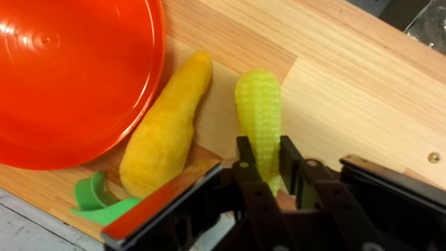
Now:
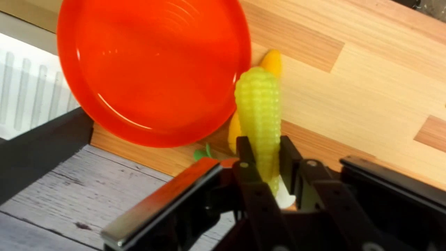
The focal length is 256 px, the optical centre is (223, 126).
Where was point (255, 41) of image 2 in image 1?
[180, 39]
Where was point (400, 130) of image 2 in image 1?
hidden
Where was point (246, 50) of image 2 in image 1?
[162, 44]
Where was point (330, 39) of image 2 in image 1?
[279, 48]
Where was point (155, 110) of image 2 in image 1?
[32, 115]
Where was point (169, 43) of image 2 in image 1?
[64, 26]
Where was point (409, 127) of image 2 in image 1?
hidden
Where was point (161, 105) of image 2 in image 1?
[42, 108]
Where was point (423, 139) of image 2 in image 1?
hidden
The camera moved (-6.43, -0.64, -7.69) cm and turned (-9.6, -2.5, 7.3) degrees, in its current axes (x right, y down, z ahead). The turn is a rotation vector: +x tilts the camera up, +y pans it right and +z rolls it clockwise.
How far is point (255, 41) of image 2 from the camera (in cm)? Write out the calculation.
In image 1: (180, 39)
Lens distortion: small
Corrected for the turn = (180, 39) rotated by (9.6, 2.5, -7.3) degrees = (174, -5)
Parallax in x = 174 - 255 = -81 px
Pixels from centre = 174 - 223 = -49 px
Depth = (focal length × move right - pixels from centre × move ahead) / parallax = (256 × (-6.43) - (-49) × (-7.69)) / (-81) = (-1646.08 - 376.81) / (-81) = -2022.89 / (-81) = 25.0 cm
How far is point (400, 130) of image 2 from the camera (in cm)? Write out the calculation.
In image 1: hidden, so can't triangulate
Estimated depth ≈ 26.8 cm
